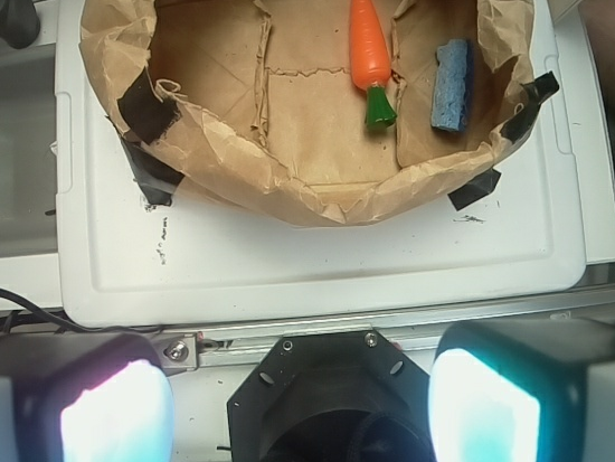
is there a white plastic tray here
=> Yes
